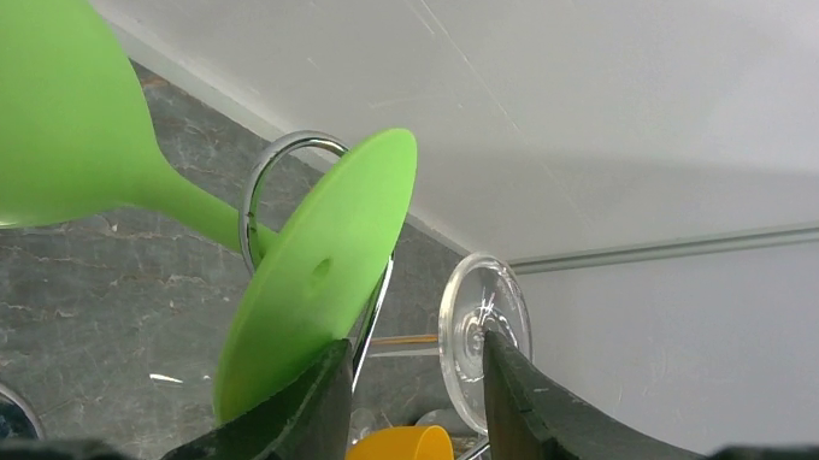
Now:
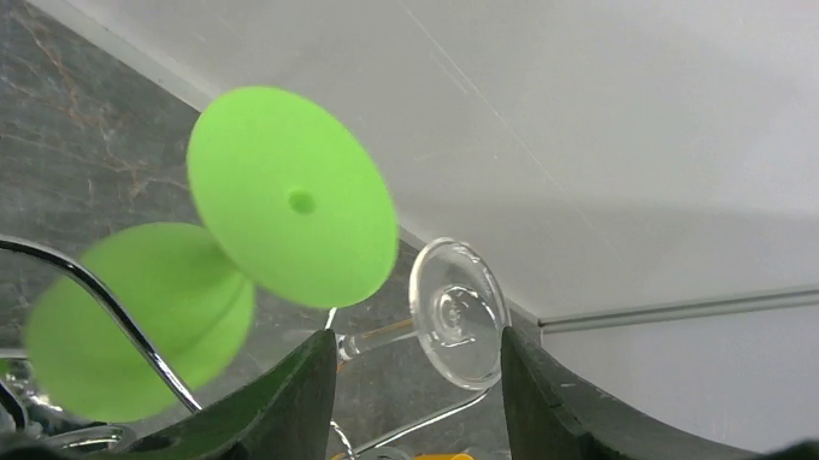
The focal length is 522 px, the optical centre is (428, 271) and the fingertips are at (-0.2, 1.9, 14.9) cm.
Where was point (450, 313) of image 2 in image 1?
[474, 339]
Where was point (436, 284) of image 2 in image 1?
[464, 301]
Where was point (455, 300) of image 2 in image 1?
[481, 324]
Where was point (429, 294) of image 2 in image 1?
[458, 315]
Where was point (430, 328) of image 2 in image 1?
[455, 355]
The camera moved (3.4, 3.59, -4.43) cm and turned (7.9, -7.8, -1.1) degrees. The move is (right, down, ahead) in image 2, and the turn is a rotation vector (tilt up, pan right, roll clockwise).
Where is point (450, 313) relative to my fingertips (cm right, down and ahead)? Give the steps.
Match in image 1: (474, 339)
Lens distortion: small
With the camera's turn undone = (474, 339) rotated by (-7.9, 7.8, 1.1) degrees = (547, 418)
Disparity in y = 418 - 313 = 105 px
Pixels from centre = 418 - 271 = 147 px
Depth = (focal length · move down - pixels from centre · move ahead) / disparity = (522 · 3.59 - 147 · (-4.43)) / 105 = (1873.98 - (-651.21)) / 105 = 2525.19 / 105 = 24.0 cm
Right of the camera = (x - centre x) · depth / focal length = (450 - 428) · 24.0 / 522 = 1.0 cm
Down from the camera = (y - centre y) · depth / focal length = (313 - 271) · 24.0 / 522 = 1.9 cm
Offset = (right, down, depth) - fingertips = (1.0, 1.9, 24.0) - (-0.2, 1.9, 14.9) = (1.2, 0.0, 9.1) cm
Would the fingertips close on that exact spot? no
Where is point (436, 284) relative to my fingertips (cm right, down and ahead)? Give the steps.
Match in image 1: (464, 301)
Lens distortion: small
With the camera's turn undone = (464, 301) rotated by (-7.9, 7.8, 1.1) degrees = (537, 377)
Disparity in x = 537 - 436 = 101 px
Pixels from centre = 537 - 428 = 109 px
Depth = (focal length · move right - pixels from centre · move ahead) / disparity = (522 · 3.4 - 109 · (-4.43)) / 101 = (1774.8 - (-482.87)) / 101 = 2257.67 / 101 = 22.4 cm
Right of the camera = (x - centre x) · depth / focal length = (436 - 428) · 22.4 / 522 = 0.3 cm
Down from the camera = (y - centre y) · depth / focal length = (284 - 271) · 22.4 / 522 = 0.6 cm
Offset = (right, down, depth) - fingertips = (0.3, 0.6, 22.4) - (-0.2, 1.9, 14.9) = (0.5, -1.3, 7.5) cm
Would the fingertips close on that exact spot? no
